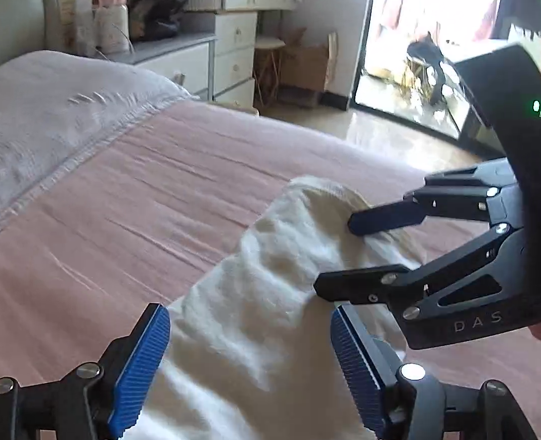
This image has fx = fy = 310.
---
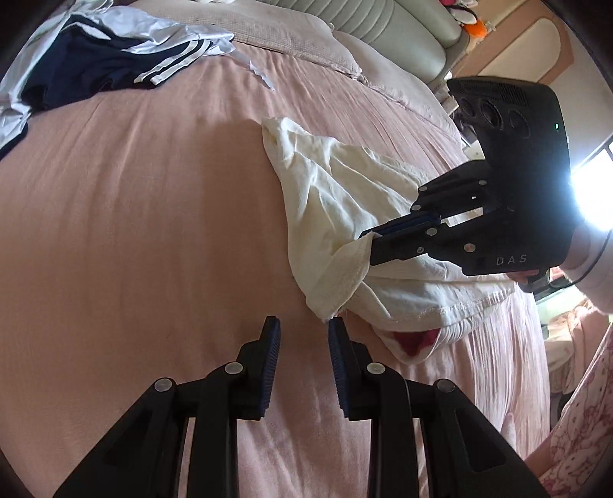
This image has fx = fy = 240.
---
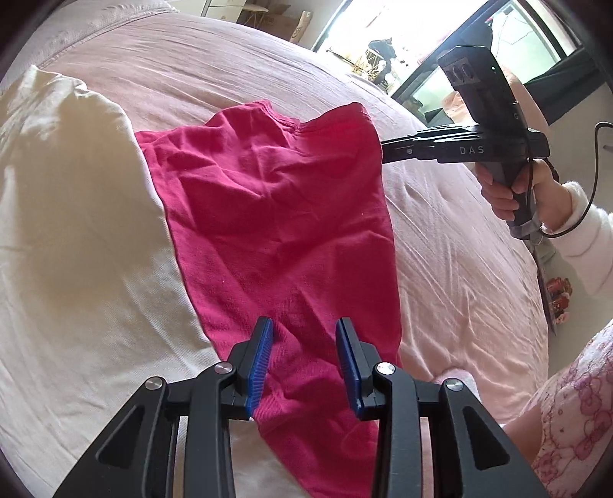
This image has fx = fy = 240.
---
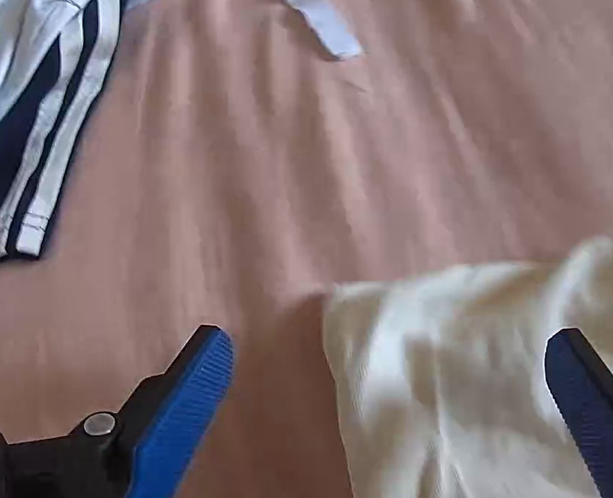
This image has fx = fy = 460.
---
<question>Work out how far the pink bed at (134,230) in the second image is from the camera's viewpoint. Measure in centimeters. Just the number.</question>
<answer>10.1</answer>
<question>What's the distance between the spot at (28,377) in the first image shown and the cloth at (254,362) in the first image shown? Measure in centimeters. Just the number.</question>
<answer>14.7</answer>
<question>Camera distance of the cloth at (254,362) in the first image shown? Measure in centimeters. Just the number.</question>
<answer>16.2</answer>
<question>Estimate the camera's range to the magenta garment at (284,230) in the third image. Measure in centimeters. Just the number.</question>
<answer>15.6</answer>
